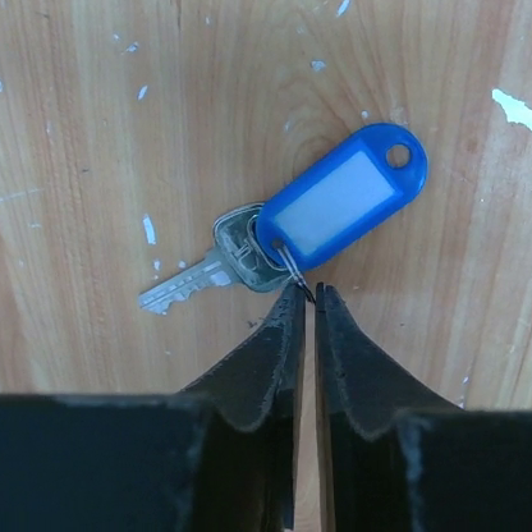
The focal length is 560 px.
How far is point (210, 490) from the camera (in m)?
0.03
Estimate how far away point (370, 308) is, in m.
0.15
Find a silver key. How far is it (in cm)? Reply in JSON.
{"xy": [235, 262], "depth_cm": 15.2}
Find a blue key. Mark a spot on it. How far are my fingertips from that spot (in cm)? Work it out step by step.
Where the fingertips would meet: pixel (310, 295), depth ≈ 14.9 cm
Blue key: pixel (352, 189), depth ≈ 13.6 cm
Ahead = object depth - fingertip depth = 13.6 - 14.9 = -1.3 cm
Right of the fingertips ≈ 1.0 cm
Down from the fingertips ≈ -2.7 cm
Distance = sqrt(ahead^2 + right^2 + down^2) = sqrt((-1.3)^2 + 1.0^2 + (-2.7)^2) = 3.2 cm
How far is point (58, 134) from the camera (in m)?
0.15
